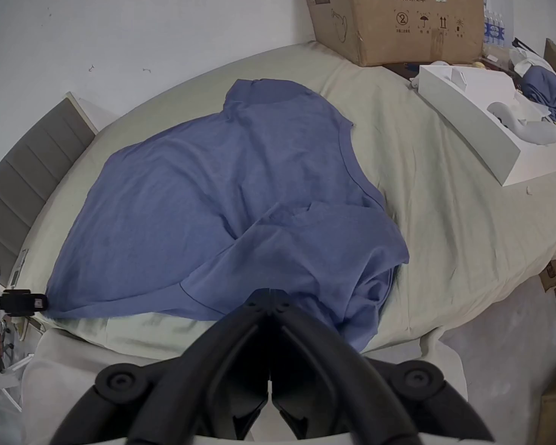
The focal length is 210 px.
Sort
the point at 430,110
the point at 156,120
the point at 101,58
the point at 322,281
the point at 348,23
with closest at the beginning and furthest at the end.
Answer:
the point at 322,281
the point at 430,110
the point at 348,23
the point at 156,120
the point at 101,58

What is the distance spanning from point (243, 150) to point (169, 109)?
1.767 ft

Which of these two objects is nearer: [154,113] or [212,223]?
[212,223]

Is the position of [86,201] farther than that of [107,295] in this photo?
Yes

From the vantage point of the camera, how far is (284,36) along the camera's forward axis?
0.809m

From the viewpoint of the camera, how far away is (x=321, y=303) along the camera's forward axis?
0.527ft

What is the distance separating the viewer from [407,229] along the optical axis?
19.7 centimetres

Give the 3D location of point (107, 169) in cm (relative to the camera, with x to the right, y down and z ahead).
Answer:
(-51.0, -14.6, 49.6)

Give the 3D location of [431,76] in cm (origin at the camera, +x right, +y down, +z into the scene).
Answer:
(29.2, -25.8, 26.8)

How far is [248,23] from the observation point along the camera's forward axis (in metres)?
0.740

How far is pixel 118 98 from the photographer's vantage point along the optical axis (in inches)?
36.30

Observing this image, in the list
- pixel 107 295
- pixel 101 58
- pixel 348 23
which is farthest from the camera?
pixel 101 58

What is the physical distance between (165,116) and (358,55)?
25.52 inches

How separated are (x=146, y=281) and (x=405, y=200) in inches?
12.76

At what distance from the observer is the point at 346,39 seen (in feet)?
1.598

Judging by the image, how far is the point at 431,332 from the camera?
5.78 inches

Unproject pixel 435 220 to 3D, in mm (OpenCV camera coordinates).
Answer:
(169, 1, 192)

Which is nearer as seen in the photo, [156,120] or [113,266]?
[113,266]

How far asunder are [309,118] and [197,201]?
23.0 centimetres

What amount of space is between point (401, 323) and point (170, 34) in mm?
1341

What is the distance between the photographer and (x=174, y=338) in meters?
0.193

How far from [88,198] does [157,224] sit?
0.373 meters

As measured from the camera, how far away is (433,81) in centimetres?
26.9
